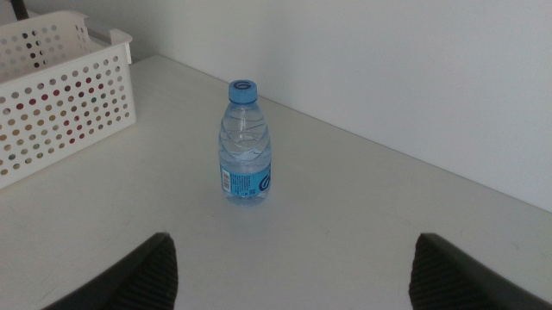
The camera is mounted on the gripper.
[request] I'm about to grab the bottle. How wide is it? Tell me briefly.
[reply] Something like 60 millimeters.
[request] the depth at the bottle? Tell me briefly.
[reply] Approximately 438 millimeters.
